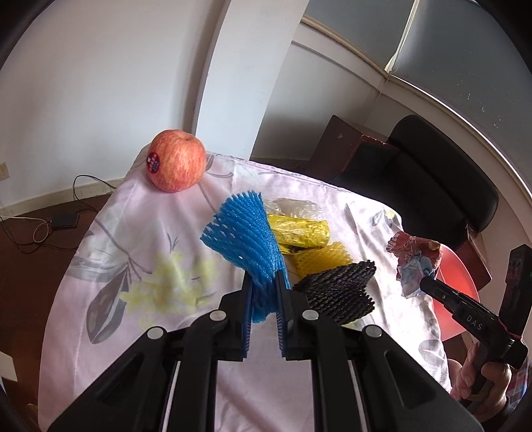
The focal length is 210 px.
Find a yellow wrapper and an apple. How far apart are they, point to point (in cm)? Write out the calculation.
Yellow wrapper: pixel (302, 233), depth: about 21.3 cm
Apple: pixel (176, 155), depth: about 20.9 cm
Gap in the image plane: about 16.5 cm
Depth gap = 21.3 - 20.9 = 0.4 cm
Distance = sqrt(gap in the image plane^2 + depth gap^2) = sqrt(16.5^2 + 0.4^2) = 16.5 cm
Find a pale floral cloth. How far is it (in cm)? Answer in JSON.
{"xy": [141, 269], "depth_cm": 16.8}
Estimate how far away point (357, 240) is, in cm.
30.4
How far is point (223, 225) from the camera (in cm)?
13.0
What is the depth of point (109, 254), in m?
0.161
